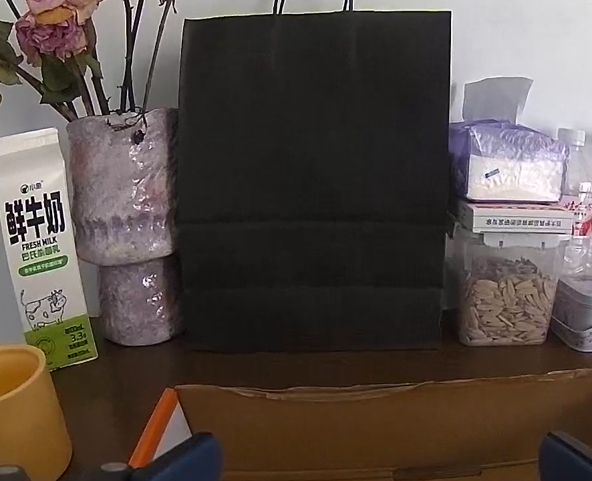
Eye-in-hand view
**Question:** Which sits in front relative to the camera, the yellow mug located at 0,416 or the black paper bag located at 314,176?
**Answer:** The yellow mug, it seems.

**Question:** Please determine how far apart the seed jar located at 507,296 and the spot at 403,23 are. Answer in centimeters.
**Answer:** The distance is about 27.7 centimetres.

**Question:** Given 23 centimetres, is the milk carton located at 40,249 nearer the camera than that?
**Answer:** Nope

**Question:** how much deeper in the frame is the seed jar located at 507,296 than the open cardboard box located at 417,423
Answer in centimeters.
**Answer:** By about 17.2 centimetres.

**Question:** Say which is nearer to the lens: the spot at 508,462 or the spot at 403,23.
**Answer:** The spot at 508,462 sits closer.

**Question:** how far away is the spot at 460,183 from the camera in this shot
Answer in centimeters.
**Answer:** About 43.0 centimetres.

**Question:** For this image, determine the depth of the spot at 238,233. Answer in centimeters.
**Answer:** Looks like 47.4 centimetres.

